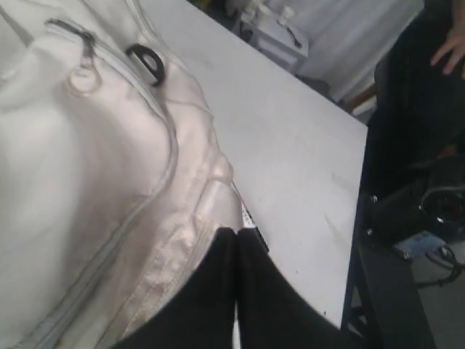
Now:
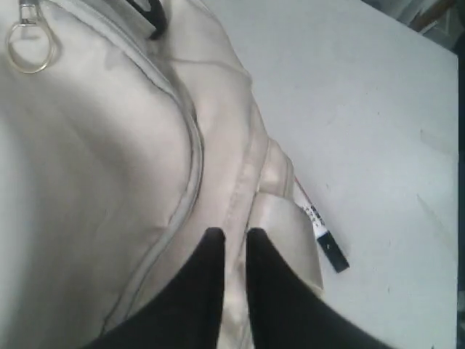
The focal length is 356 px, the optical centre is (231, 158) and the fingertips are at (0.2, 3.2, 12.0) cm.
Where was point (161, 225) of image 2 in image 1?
[146, 193]
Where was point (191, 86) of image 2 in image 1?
[175, 115]
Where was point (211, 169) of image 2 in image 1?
[182, 165]
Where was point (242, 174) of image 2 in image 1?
[201, 168]
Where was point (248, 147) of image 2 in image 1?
[206, 154]
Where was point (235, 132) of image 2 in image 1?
[199, 145]
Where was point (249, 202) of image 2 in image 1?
[203, 183]
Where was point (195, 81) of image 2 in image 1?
[178, 113]
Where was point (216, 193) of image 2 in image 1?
[183, 178]
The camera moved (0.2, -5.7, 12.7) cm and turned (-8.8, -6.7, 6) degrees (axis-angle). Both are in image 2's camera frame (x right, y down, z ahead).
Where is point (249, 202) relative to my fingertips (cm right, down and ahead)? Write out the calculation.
Match in image 1: (203, 183)
Lens distortion: small
With the camera's turn undone = (203, 183) rotated by (8.8, 6.7, -6) degrees = (245, 129)
Disparity in y = 129 - 202 = -73 px
Pixels from centre = 129 - 158 = -29 px
Depth = (focal length * move down - pixels from centre * move ahead) / disparity = (356 * (-5.7) - (-29) * 12.7) / (-73) = (-2029.2 - (-368.3)) / (-73) = -1660.9 / (-73) = 22.8 cm
Right of the camera = (x - centre x) * depth / focal length = (249 - 231) * 22.8 / 356 = 1.2 cm
Down from the camera = (y - centre y) * depth / focal length = (202 - 158) * 22.8 / 356 = 2.8 cm
Offset = (right, down, depth) - fingertips = (1.2, 2.8, 22.8) - (0.2, 3.2, 12.0) = (1.0, -0.4, 10.8) cm
Is that point where the fingertips would close? no
